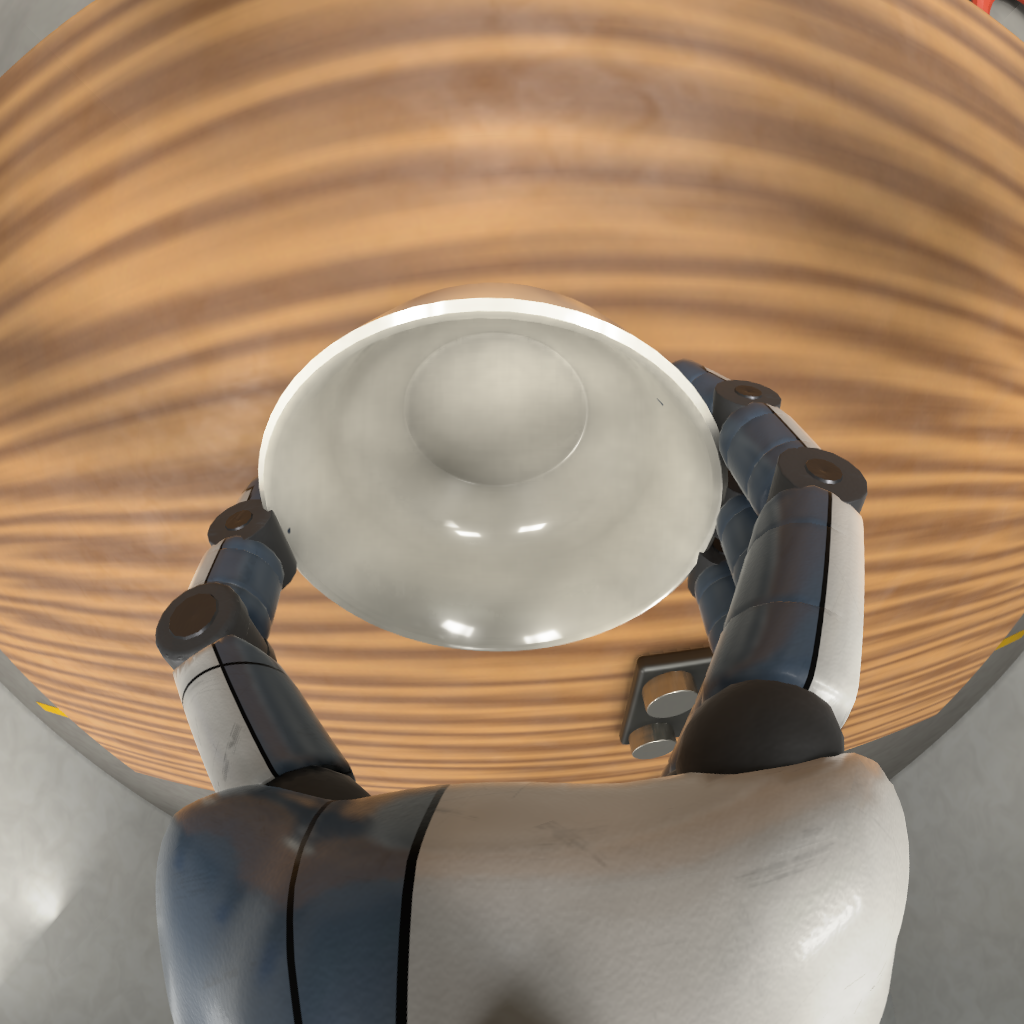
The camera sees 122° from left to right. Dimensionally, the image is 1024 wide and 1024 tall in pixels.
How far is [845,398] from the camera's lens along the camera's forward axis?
9.71 inches

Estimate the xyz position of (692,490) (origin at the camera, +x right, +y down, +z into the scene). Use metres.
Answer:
(0.048, -0.006, 0.122)

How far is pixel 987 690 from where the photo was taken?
9.176 feet

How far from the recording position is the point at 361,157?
0.549 ft

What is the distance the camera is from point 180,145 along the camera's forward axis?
0.147 metres

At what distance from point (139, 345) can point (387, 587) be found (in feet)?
0.726

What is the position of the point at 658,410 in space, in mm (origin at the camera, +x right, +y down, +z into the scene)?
(40, -28, 126)

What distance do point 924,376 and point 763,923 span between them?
36.0cm

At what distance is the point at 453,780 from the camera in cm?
56.8

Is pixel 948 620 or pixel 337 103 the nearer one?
pixel 337 103

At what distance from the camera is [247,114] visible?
14.5 cm

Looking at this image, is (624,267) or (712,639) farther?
(624,267)

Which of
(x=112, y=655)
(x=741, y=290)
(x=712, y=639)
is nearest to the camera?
(x=712, y=639)

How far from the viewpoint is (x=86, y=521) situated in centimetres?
28.6

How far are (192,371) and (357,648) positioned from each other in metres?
0.253

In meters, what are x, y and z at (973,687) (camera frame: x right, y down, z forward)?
(4.055, 1.542, 2.616)

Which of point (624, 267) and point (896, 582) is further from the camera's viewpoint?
point (896, 582)

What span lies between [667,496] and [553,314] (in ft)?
0.250

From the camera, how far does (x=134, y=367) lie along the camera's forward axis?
0.217 meters

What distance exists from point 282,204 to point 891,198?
1.055 ft

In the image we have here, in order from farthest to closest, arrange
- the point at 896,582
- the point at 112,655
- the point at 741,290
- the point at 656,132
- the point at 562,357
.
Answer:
the point at 112,655 > the point at 896,582 > the point at 741,290 > the point at 656,132 > the point at 562,357

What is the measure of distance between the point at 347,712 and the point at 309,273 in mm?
415

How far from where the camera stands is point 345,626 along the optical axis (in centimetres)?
35.9
